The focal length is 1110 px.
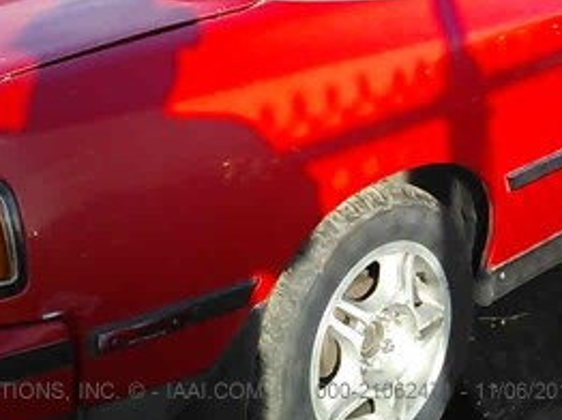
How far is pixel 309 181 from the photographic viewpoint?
89.5 inches

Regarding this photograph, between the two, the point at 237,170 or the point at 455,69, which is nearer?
the point at 237,170

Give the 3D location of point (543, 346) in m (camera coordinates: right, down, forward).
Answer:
(0.78, 0.40, 3.30)

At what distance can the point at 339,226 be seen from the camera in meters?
2.39

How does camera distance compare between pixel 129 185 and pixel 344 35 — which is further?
pixel 344 35

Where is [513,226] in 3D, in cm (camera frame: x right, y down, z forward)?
(61, 4, 289)

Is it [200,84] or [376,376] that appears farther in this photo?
[376,376]

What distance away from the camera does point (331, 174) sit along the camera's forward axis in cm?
232

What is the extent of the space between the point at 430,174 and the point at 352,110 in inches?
16.0

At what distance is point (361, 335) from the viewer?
2.60 m

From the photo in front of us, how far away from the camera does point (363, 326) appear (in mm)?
2601

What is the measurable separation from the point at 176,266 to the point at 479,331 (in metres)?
1.55

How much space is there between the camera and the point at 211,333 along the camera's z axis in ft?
7.34

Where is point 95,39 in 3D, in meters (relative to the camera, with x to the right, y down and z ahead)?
(-0.36, -0.33, 2.14)

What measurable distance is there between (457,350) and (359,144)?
2.43ft

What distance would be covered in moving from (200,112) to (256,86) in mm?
144

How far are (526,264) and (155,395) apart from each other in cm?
123

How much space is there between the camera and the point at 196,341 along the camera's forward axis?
2.22 metres

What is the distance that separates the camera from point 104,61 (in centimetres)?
207

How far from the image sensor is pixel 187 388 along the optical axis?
2.28 meters

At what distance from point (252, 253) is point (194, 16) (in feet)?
1.67
